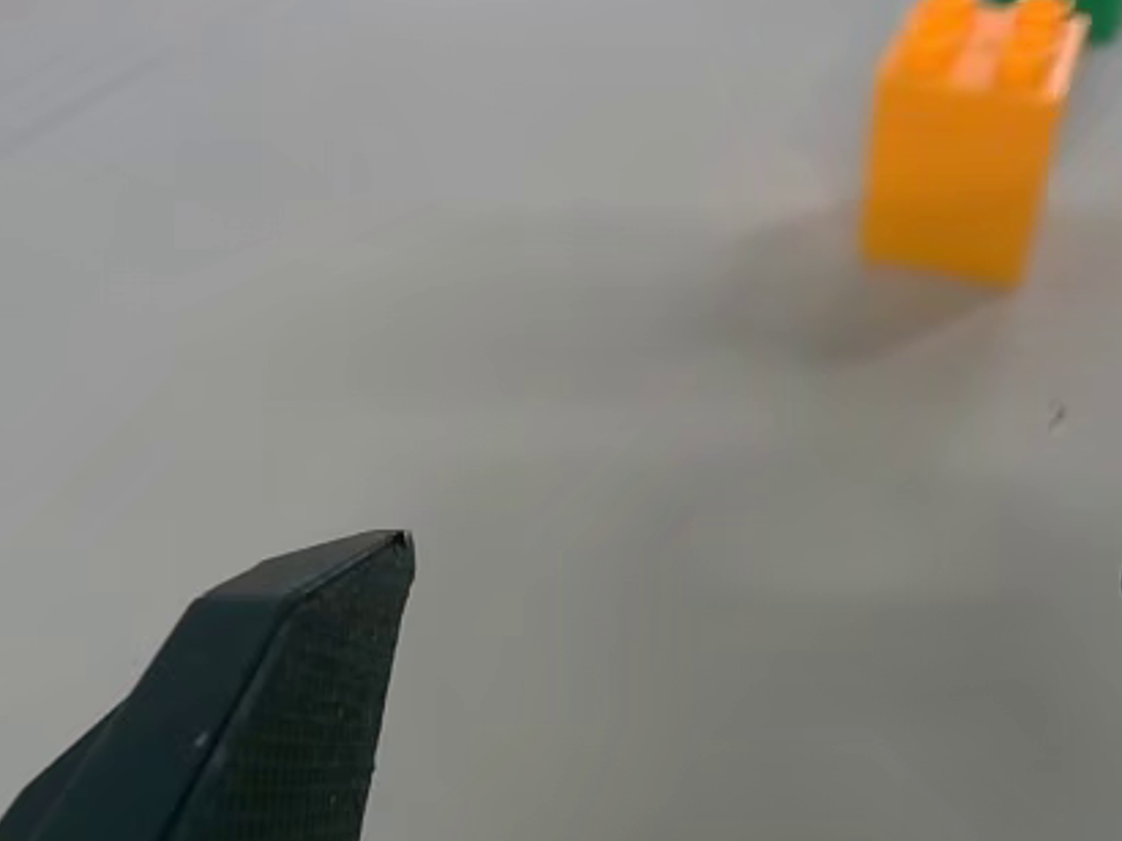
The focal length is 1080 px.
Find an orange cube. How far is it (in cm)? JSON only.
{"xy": [975, 80], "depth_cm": 18.2}
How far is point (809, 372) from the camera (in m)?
0.181
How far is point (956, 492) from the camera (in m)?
0.158
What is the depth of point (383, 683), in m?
0.093
